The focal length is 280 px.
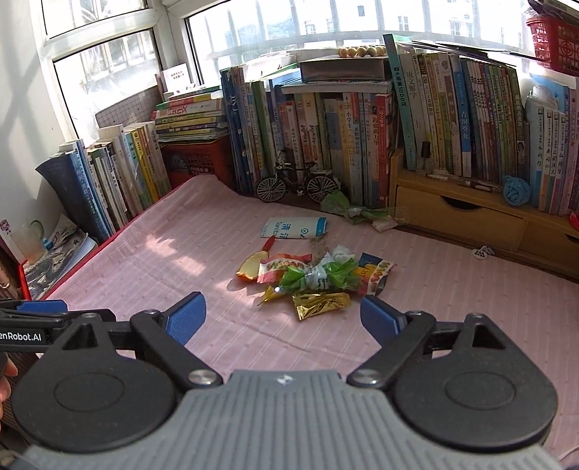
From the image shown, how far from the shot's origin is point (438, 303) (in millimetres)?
349

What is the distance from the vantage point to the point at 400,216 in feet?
1.573

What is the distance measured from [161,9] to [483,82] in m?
0.973

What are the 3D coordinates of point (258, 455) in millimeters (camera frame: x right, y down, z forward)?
(-5, 37, 36)

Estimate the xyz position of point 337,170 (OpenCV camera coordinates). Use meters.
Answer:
(0.100, -0.135, 0.574)

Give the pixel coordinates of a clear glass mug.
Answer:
(29, 239)

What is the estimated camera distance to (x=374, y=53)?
1.432 feet

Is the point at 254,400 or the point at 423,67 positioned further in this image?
the point at 423,67

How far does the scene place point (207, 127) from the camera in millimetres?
576

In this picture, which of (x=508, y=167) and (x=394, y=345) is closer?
(x=394, y=345)

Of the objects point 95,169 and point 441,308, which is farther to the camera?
point 95,169

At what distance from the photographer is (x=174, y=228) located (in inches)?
23.10

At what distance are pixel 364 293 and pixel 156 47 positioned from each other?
98.6 cm

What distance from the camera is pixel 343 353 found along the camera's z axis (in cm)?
32.1

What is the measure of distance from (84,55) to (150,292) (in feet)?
2.445

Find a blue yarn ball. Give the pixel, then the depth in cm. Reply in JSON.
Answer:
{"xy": [517, 190], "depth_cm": 31.8}

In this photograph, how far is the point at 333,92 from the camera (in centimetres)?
46.8

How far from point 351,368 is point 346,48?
1.826 feet

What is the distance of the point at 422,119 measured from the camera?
0.422 meters
